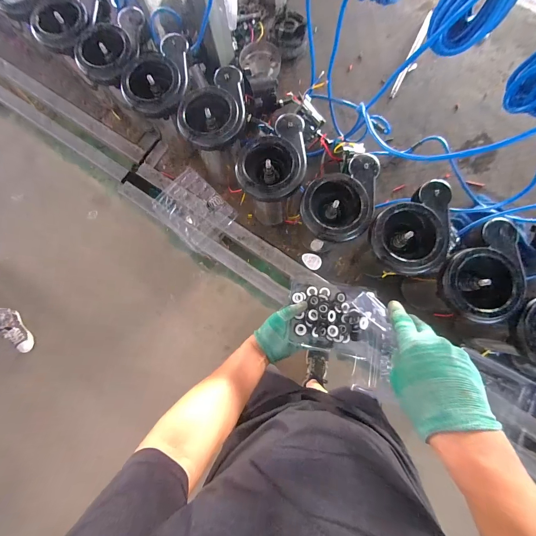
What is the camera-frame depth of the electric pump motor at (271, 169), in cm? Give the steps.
Edge pixels: (300, 116), (254, 216)
True span across the line of sight: about 23.2 cm
Apparent span = sqrt((300 - 254)^2 + (216 - 116)^2) = 110 px
Focal length: about 260 px
Depth = focal length * true span / apparent span = 260 * 23.2 / 110 = 54.8 cm
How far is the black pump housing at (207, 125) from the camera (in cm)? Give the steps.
Edge pixels: (233, 65), (213, 180)
True span across the line of sight: about 25.0 cm
Apparent span = sqrt((233 - 213)^2 + (180 - 65)^2) = 117 px
Depth = focal length * true span / apparent span = 260 * 25.0 / 117 = 55.6 cm
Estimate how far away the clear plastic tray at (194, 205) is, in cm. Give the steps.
Edge pixels: (167, 186), (219, 238)
True span across the line of sight: about 17.8 cm
Apparent span = sqrt((219 - 167)^2 + (238 - 186)^2) = 74 px
Depth = focal length * true span / apparent span = 260 * 17.8 / 74 = 62.5 cm
